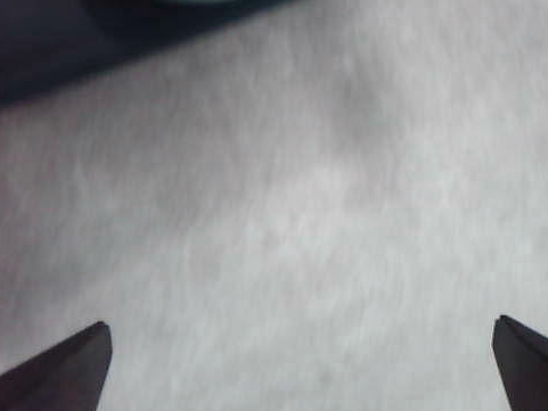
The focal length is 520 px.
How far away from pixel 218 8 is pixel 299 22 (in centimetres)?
3.9

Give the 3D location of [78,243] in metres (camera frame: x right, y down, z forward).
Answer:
(-0.086, 0.017, 0.235)

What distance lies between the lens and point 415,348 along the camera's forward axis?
0.846ft

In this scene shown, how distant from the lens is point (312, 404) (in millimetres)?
250

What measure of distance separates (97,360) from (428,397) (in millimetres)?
195

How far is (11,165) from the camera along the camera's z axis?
22.9 centimetres

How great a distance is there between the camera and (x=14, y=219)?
0.230 metres

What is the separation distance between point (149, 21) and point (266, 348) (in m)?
0.160

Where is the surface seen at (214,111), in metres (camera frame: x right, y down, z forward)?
(-0.028, -0.044, 0.244)

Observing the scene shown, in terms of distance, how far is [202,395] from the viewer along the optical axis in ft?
0.797

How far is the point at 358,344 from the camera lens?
0.253 metres

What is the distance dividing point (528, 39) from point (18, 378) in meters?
0.276

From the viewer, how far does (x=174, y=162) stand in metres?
0.241

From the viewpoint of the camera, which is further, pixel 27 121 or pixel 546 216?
pixel 546 216

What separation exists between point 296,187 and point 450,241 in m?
0.085

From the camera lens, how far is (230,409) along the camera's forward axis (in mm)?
245

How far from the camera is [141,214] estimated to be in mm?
239

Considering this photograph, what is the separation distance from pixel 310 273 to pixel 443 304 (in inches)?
2.84

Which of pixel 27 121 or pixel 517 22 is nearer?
pixel 27 121

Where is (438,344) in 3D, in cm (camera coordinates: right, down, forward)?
(8.4, 7.1, 26.0)

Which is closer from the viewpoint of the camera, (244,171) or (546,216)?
(244,171)
